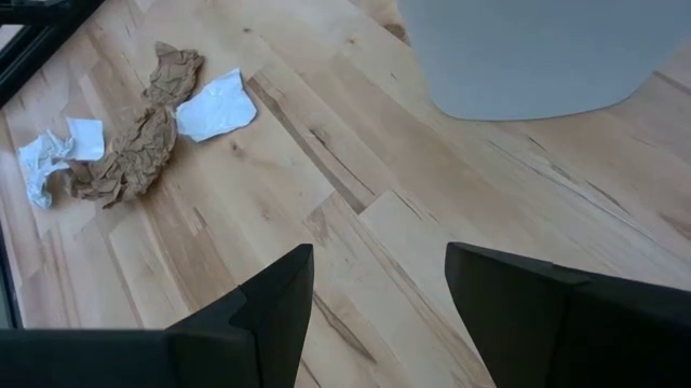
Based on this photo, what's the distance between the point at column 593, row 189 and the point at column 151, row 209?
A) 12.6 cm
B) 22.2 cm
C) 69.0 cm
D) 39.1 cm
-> D) 39.1 cm
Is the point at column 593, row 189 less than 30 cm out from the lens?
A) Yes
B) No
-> A) Yes
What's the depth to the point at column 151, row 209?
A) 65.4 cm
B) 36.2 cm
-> B) 36.2 cm
